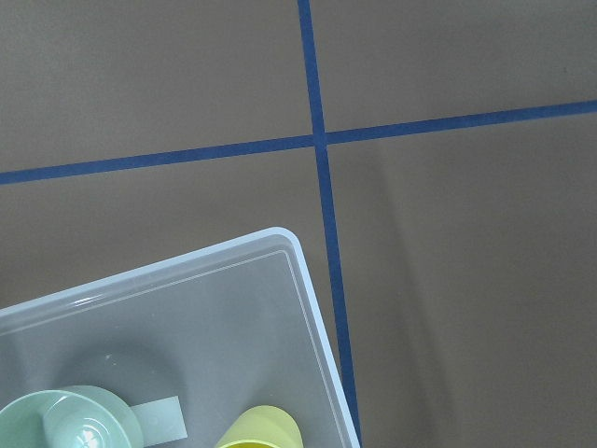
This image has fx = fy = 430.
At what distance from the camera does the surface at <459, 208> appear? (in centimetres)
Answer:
~35.0 centimetres
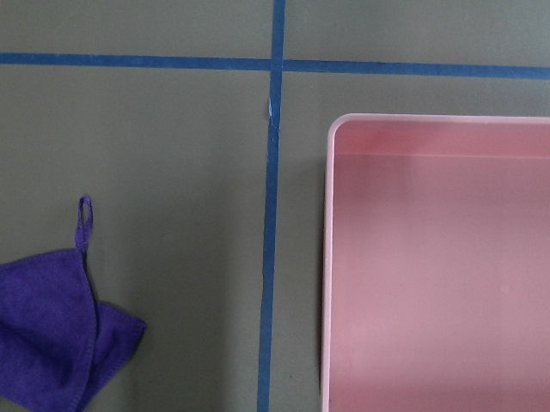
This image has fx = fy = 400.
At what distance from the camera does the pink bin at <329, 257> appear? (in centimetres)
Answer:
~23.8 centimetres
